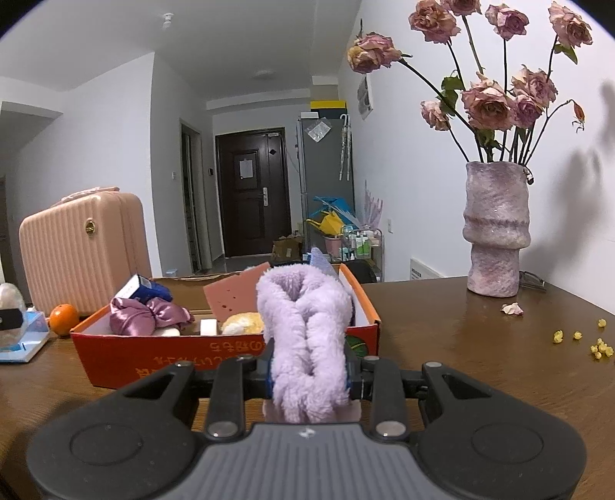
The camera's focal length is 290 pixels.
Prompt: How far would I have to move to get from the surface at (233,383) to the surface at (283,137) in a straight line? Tell me briefly.
Response: Somewhere around 483.8 centimetres.

Prompt: the depth at the surface at (522,196)? Tell me briefly.
Response: Estimated at 37.1 centimetres.

Prompt: So which is further, the surface at (460,143) or the surface at (202,265)? Answer in a sentence.
Response: The surface at (202,265) sits farther back.

Prompt: Is the surface at (283,137) or is the surface at (233,383) the farther one from the camera? Tell me briefly.
Response: Probably the surface at (283,137).

Prompt: Which is the more distant of the surface at (274,210) and the surface at (232,352)? Answer in a sentence.
Response: The surface at (274,210), it's more distant.

